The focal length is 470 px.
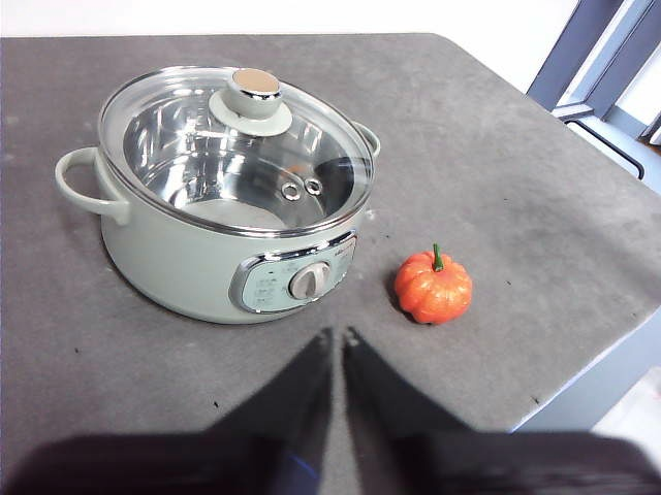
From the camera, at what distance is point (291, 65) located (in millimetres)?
856

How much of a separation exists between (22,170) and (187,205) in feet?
0.594

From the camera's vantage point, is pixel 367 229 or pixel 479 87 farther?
pixel 479 87

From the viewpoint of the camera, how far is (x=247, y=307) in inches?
15.43

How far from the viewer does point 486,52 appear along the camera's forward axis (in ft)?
4.751

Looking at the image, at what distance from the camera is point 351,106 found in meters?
0.810

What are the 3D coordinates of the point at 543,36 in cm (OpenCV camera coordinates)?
(69.1, -71.3, 158.4)

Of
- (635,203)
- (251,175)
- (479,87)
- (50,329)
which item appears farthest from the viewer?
(479,87)

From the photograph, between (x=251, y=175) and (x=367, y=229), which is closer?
(x=251, y=175)

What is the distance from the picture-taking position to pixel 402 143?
2.530ft

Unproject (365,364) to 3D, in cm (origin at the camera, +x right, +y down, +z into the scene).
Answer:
(0.6, 2.6, 10.5)

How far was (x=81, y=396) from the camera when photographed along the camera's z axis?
1.200ft

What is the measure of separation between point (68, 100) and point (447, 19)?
0.953 meters

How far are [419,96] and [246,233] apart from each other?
26.69 inches

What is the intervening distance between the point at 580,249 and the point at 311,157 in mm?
441

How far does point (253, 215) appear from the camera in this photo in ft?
1.752

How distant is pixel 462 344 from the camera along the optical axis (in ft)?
1.665

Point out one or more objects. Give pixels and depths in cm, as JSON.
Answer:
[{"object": "pot", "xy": [195, 249], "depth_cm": 35.4}]
